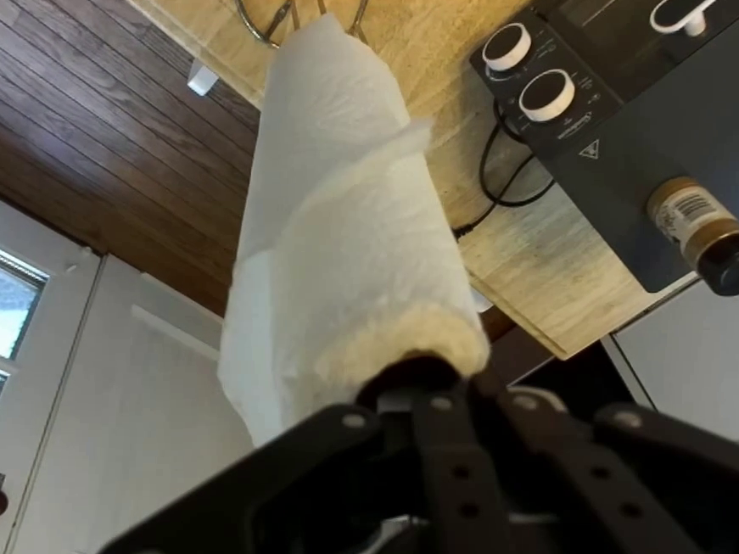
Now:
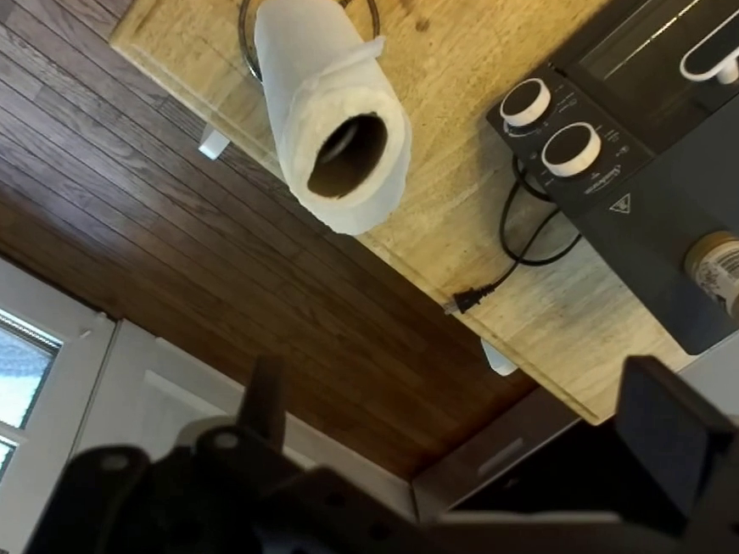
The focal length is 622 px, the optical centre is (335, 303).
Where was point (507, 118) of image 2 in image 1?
[489, 62]
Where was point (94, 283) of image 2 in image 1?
[78, 217]
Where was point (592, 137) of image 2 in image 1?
[567, 83]
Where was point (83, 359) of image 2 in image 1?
[70, 293]
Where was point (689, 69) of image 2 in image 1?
[658, 21]
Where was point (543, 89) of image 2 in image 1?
[524, 34]
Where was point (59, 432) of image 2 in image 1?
[49, 363]
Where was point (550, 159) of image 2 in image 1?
[526, 104]
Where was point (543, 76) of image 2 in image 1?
[525, 21]
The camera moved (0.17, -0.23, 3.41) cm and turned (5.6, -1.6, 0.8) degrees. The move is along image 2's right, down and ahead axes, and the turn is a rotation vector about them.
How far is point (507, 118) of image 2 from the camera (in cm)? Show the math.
Match in image 1: (489, 62)
Lens distortion: small
Without the rotation = (489, 62) rotated by (-5.6, 1.6, -0.8) degrees = (499, 126)
Disparity in x = 499 - 507 = -8 px, too small to triangulate
Depth ≈ 54.6 cm
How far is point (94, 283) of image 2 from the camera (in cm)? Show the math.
Match in image 1: (78, 217)
Lens distortion: small
Without the rotation = (78, 217) rotated by (-5.6, 1.6, -0.8) degrees = (99, 282)
Disparity in x = 99 - 94 = 5 px, too small to triangulate
Depth ≈ 180.3 cm
